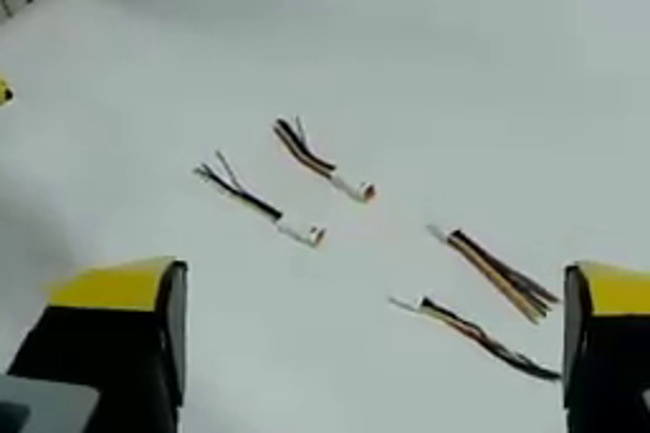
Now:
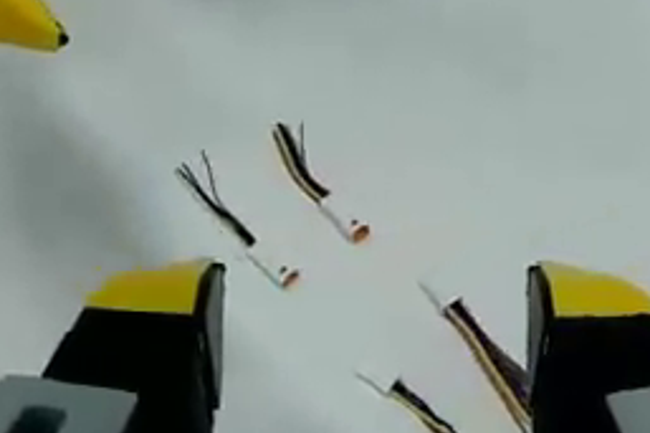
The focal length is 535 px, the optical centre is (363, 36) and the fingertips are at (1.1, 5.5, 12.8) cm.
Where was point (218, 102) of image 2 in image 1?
[216, 106]
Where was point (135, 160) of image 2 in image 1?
[152, 167]
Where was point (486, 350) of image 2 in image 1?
[494, 268]
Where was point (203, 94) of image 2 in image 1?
[202, 104]
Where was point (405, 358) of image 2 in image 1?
[427, 281]
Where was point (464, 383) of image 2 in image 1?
[480, 294]
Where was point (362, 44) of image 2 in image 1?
[334, 46]
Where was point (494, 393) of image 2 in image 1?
[507, 300]
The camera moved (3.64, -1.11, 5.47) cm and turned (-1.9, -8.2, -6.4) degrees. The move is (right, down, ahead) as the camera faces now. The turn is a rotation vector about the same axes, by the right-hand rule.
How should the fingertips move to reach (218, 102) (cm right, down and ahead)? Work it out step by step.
In image 1: (216, 106)
Lens distortion: small
Without the rotation = (216, 106) rotated by (1.9, 8.2, 6.4) degrees = (290, 74)
Parallax in x = 290 - 218 = 72 px
Pixels from centre = 290 - 363 = -73 px
Depth = (focal length · move right - pixels from centre · move ahead) / parallax = (535 · 3.64 - (-73) · 5.47) / 72 = (1947.4 - (-399.31)) / 72 = 2346.71 / 72 = 32.6 cm
Right of the camera ≈ -9.1 cm
Down from the camera ≈ 4.1 cm
Offset = (right, down, depth) - fingertips = (-9.1, 4.1, 32.6) - (1.1, 5.5, 12.8) = (-10.2, -1.4, 19.8) cm
Between the fingers? no
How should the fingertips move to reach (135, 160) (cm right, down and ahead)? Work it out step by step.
In image 1: (152, 167)
Lens distortion: noticeable, but triangulation still works here
Without the rotation = (152, 167) rotated by (1.9, 8.2, 6.4) degrees = (226, 124)
Parallax in x = 226 - 135 = 91 px
Pixels from centre = 226 - 363 = -137 px
Depth = (focal length · move right - pixels from centre · move ahead) / parallax = (535 · 3.64 - (-137) · 5.47) / 91 = (1947.4 - (-749.39)) / 91 = 2696.79 / 91 = 29.6 cm
Right of the camera ≈ -13.8 cm
Down from the camera ≈ 7.5 cm
Offset = (right, down, depth) - fingertips = (-13.8, 7.5, 29.6) - (1.1, 5.5, 12.8) = (-14.9, 2.0, 16.8) cm
Between the fingers? no
